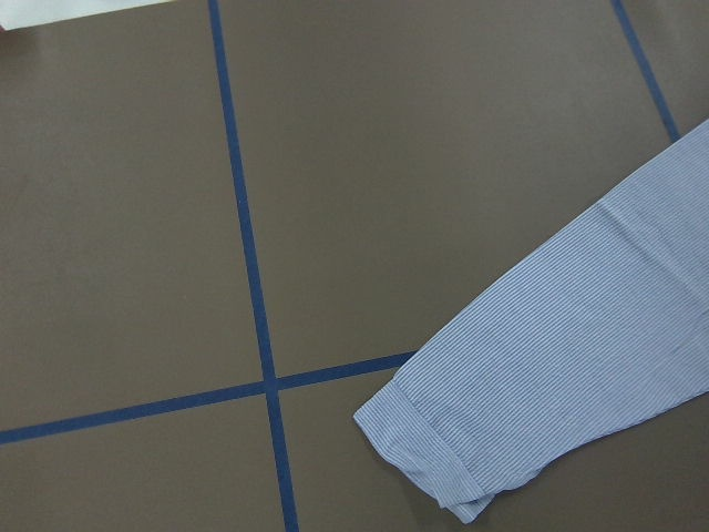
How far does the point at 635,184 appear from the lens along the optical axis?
1.400 ft

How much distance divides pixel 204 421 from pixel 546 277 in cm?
28.7

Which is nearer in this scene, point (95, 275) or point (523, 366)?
point (523, 366)

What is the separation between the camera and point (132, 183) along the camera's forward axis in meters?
0.437

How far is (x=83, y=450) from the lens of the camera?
1.261ft

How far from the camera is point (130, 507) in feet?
1.226

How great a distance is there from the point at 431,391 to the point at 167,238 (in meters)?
0.244

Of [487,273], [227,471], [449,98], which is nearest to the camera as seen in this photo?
[227,471]

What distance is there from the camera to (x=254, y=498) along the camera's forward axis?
374 mm

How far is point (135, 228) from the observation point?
427 millimetres

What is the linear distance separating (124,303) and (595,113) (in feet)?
1.395

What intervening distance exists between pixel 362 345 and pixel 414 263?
7.8 cm

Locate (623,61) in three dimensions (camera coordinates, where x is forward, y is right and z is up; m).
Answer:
(0.458, 0.239, 0.185)

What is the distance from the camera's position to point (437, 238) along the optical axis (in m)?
0.420

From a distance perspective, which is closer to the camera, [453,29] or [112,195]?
[112,195]

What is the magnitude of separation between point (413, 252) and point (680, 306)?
0.692 feet

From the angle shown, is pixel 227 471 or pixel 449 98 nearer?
pixel 227 471

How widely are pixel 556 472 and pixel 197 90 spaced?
428 millimetres

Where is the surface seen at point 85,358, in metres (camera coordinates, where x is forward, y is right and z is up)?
(0.402, -0.210, -0.070)

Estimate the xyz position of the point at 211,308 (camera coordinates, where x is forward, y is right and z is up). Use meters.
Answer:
(0.409, -0.114, -0.031)

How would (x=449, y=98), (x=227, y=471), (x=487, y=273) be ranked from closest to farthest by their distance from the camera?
(x=227, y=471), (x=487, y=273), (x=449, y=98)

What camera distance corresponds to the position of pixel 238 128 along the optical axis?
1.470ft

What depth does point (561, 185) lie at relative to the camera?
0.429 m
